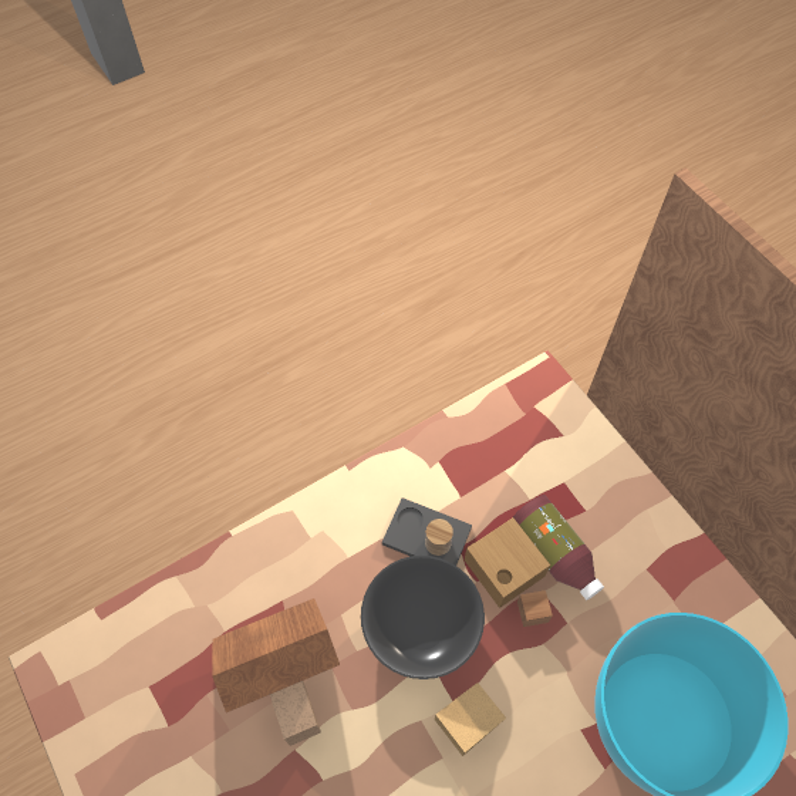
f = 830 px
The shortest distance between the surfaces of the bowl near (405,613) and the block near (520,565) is 2.4 cm.
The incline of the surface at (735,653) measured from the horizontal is 84 degrees.
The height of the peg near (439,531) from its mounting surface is 4.5 cm.
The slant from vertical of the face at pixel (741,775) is 11 degrees.
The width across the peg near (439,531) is 3.7 cm.
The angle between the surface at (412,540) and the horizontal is 0 degrees.
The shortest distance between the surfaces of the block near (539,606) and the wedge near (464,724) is 9.8 cm.
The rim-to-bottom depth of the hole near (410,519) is 0.4 cm.
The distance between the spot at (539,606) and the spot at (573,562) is 7.4 cm.
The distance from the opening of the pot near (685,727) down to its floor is 11.8 cm.
